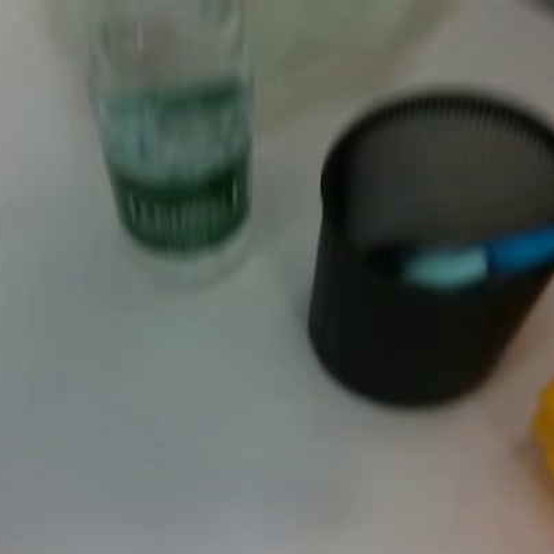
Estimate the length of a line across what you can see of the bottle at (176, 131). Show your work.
Actual size: about 5.7 cm
Edges: (100, 131), (251, 131)
Size in the image = 251 - 100 = 151 px
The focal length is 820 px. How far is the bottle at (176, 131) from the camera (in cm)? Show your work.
Distance from the camera = focal length * actual size / size in the image = 820 * 5.7 / 151 = 31.0 cm
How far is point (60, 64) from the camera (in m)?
0.448
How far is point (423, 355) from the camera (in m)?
0.294
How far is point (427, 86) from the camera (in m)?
0.414
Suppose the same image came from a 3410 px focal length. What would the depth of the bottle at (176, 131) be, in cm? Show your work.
Distance from the camera = focal length * actual size / size in the image = 3410 * 5.7 / 151 = 128.7 cm
